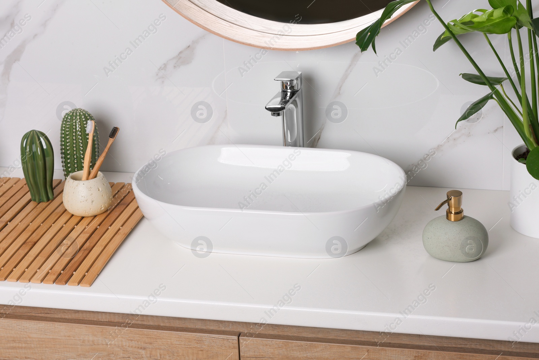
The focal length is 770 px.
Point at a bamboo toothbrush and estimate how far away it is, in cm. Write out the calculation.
Location: (88, 148)
Edges: (85, 180), (91, 119)
Apparent size = √((91 - 85)² + (180 - 119)²) = 61 px
True size ≈ 12.2 cm
Distance = focal length · true size / apparent size = 770 · 12.2 / 61 = 154.0 cm
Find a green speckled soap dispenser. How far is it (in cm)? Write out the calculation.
Location: (455, 233)
Edges: (441, 203), (468, 261)
Apparent size = √((468 - 441)² + (261 - 203)²) = 64 px
True size ≈ 11.2 cm
Distance = focal length · true size / apparent size = 770 · 11.2 / 64 = 134.8 cm
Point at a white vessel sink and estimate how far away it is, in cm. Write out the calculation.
Location: (271, 199)
Edges: (135, 195), (400, 201)
Apparent size = √((400 - 135)² + (201 - 195)²) = 265 px
True size ≈ 52.8 cm
Distance = focal length · true size / apparent size = 770 · 52.8 / 265 = 153.4 cm
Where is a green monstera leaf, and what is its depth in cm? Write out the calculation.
Location: (480, 24)
Edges: (436, 40), (530, 22)
Apparent size = √((530 - 436)² + (40 - 22)²) = 96 px
True size ≈ 16.0 cm
Distance = focal length · true size / apparent size = 770 · 16.0 / 96 = 128.3 cm
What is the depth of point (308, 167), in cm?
157.8
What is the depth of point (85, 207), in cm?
154.2
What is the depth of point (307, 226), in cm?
131.5
